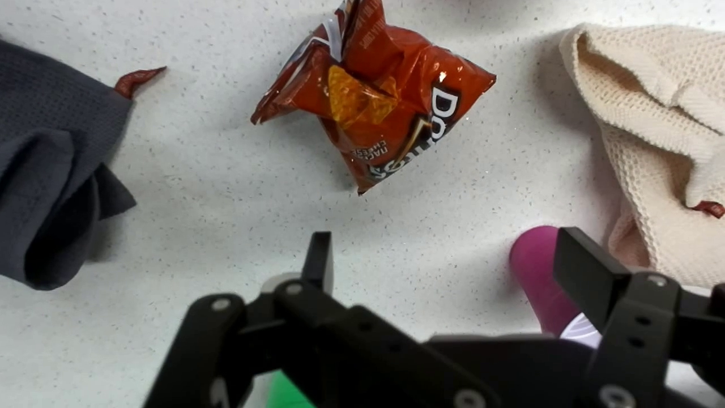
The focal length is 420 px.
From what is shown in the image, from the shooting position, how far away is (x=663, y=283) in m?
0.114

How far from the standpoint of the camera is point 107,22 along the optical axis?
27.7cm

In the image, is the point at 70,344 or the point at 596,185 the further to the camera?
the point at 70,344

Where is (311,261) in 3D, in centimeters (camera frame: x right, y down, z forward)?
(-1.7, 1.9, 13.4)

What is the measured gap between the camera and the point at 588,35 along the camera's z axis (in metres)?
0.280

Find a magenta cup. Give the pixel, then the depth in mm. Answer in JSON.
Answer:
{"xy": [538, 277], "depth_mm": 328}

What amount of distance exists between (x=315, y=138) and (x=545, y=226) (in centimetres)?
22.1

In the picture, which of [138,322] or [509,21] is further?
[138,322]

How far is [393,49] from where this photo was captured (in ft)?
0.766

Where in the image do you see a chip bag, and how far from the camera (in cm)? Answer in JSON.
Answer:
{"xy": [390, 96], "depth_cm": 23.8}

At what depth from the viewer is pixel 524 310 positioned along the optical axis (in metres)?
0.424

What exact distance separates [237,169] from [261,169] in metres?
0.019

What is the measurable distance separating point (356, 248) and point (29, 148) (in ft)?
0.817

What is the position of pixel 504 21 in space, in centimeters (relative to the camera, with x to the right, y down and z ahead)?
(10.0, -13.0, 29.6)

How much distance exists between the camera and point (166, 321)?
1.295ft

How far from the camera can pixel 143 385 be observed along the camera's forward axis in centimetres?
42.9

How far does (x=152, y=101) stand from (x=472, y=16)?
23.8 centimetres

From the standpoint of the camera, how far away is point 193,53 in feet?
0.953

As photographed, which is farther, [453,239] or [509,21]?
[453,239]
